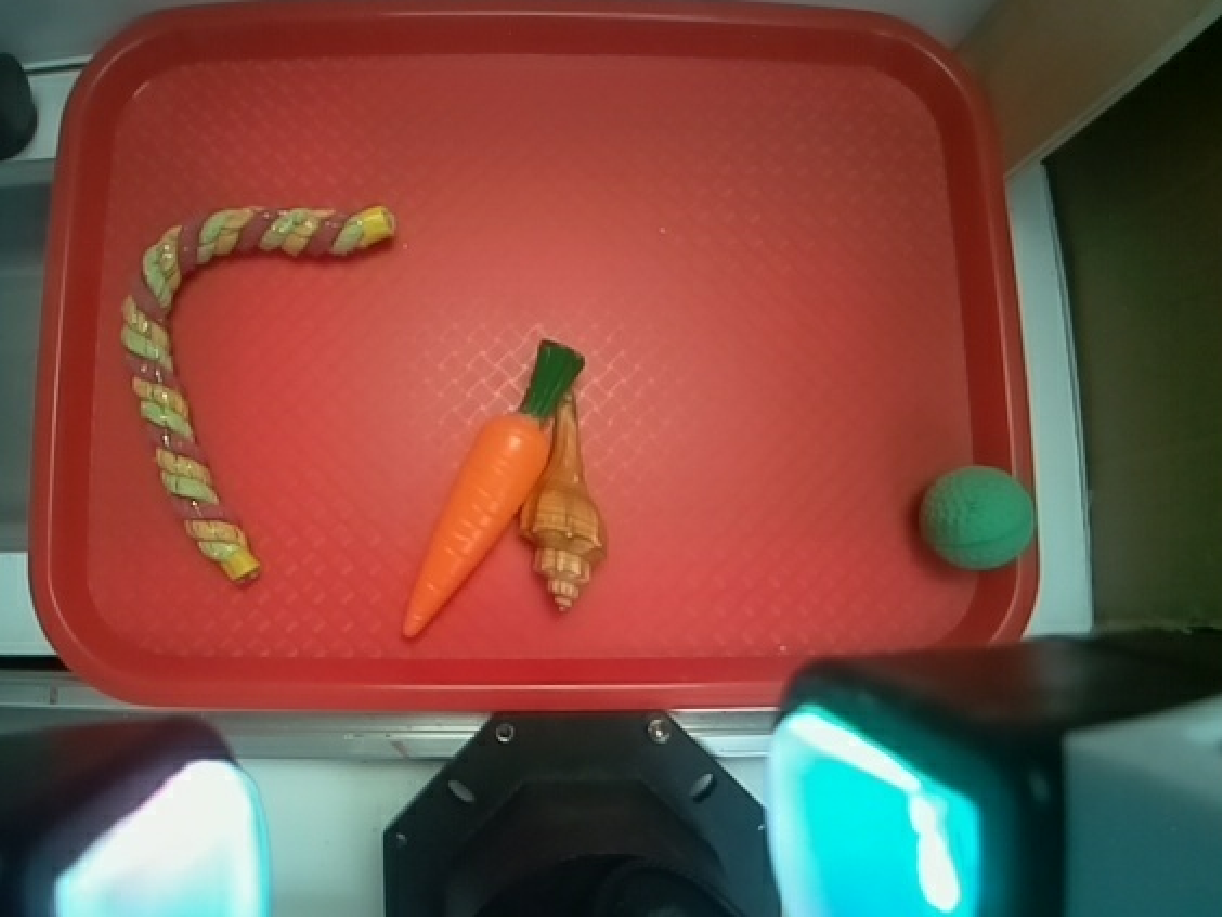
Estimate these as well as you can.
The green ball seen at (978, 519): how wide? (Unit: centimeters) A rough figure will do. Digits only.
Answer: 4
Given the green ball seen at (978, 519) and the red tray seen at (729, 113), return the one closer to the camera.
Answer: green ball
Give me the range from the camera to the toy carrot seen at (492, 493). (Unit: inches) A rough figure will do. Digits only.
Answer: 11
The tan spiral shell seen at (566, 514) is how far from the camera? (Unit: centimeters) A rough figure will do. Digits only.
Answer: 27
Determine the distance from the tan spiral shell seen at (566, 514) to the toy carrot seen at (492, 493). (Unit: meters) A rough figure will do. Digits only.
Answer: 0.03
